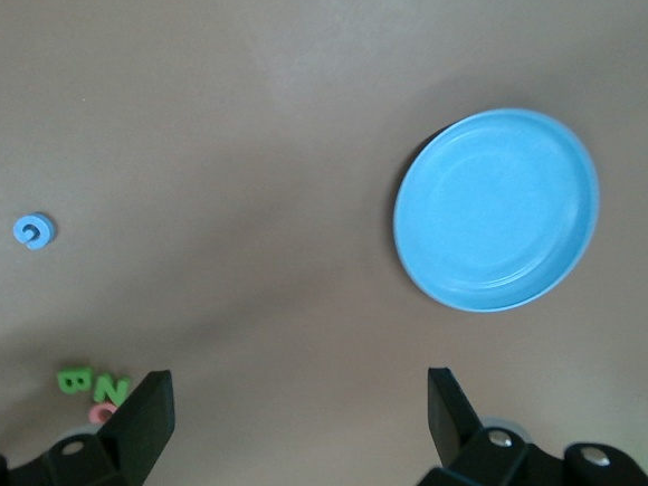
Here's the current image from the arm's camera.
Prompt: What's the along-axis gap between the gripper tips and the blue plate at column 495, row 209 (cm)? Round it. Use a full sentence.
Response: Depth-wise, along the approach, the blue plate at column 495, row 209 lies in front of the fingers by 27 cm.

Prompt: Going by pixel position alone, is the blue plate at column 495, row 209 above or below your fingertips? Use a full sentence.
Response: In the image, the blue plate at column 495, row 209 is above the fingertips.

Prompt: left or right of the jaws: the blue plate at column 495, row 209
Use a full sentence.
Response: Aligning the TCP with the blue plate at column 495, row 209 requires a shift to the right.

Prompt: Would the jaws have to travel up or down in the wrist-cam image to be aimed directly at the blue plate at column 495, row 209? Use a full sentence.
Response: To point straight at the blue plate at column 495, row 209, the robot's hand shifts in its camera picture up.

